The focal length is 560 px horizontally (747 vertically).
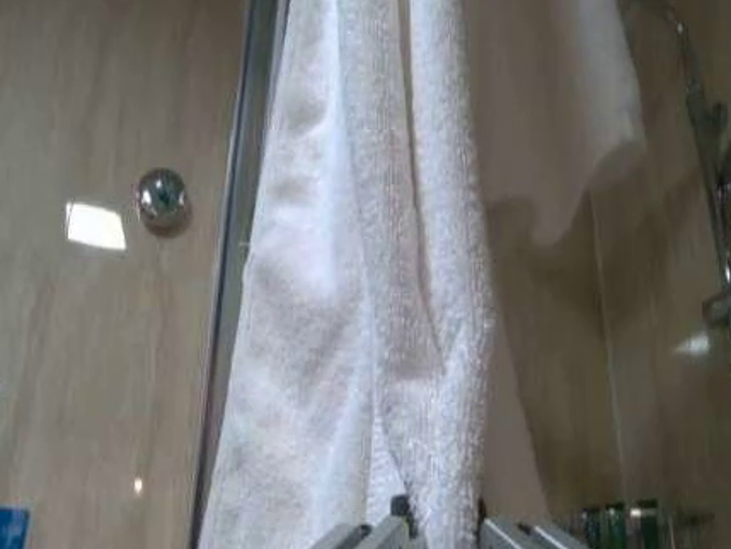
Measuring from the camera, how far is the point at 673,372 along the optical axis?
105.1cm

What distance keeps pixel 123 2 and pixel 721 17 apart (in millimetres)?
1153

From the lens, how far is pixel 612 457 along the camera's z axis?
1.154 m

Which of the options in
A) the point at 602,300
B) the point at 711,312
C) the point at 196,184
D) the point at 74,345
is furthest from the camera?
the point at 602,300

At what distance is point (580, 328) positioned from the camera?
1.252 meters

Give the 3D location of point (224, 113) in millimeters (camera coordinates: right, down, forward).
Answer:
(-291, -249, 1199)

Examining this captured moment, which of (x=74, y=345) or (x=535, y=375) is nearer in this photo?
(x=74, y=345)

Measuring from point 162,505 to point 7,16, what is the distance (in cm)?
77.2

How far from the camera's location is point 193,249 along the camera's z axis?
108.9cm

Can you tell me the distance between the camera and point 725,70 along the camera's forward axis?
36.44 inches

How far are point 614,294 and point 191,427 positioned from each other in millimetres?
942

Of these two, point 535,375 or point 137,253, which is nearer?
point 137,253

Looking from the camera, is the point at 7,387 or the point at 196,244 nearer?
the point at 7,387

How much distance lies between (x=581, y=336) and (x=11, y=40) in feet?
4.121

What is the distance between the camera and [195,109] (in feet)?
3.872

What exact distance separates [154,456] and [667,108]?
3.499 feet

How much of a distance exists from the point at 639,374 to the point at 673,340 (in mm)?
109

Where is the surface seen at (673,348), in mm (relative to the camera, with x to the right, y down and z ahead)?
(614, 109, 1053)

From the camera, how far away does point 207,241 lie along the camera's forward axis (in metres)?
1.102

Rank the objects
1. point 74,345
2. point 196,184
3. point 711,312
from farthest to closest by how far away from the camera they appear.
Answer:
point 196,184
point 74,345
point 711,312

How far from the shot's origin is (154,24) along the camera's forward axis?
3.990 ft

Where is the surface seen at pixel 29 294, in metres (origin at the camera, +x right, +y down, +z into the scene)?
(-0.578, 0.028, 1.000)

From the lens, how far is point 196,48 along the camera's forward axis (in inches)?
48.18
